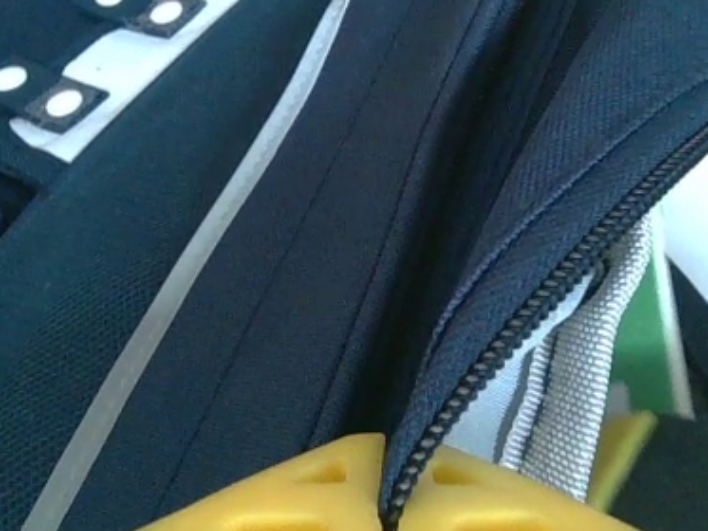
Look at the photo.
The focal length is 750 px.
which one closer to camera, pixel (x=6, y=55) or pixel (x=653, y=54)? pixel (x=653, y=54)
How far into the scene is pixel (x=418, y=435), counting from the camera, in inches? 3.0 in
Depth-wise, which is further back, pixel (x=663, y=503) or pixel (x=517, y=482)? pixel (x=663, y=503)
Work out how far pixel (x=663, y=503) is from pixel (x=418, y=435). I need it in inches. 4.8 in
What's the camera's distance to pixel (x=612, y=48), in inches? 3.6 in
